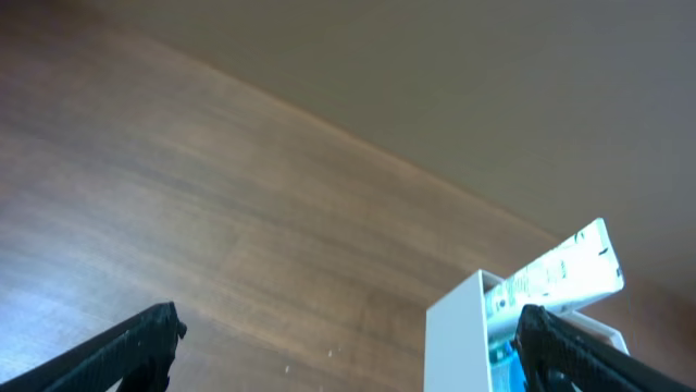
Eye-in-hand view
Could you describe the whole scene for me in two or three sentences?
A brown wood-grain surface stretches across the view, with a plain greyish area beyond its edge at the upper right. At the lower right, a white open container holds a pale tube leaning out of the top and something bright blue inside. Two dark gripper fingers reach in from the bottom corners.

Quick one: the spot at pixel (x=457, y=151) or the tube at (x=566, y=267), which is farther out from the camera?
the spot at pixel (x=457, y=151)

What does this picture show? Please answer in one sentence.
A robot or hand-held gripper's dark fingers are in view above a brown wooden surface, near a white container holding a tube and something blue.

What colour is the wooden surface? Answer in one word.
Brown

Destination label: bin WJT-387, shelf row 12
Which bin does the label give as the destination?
Bin WJT-387

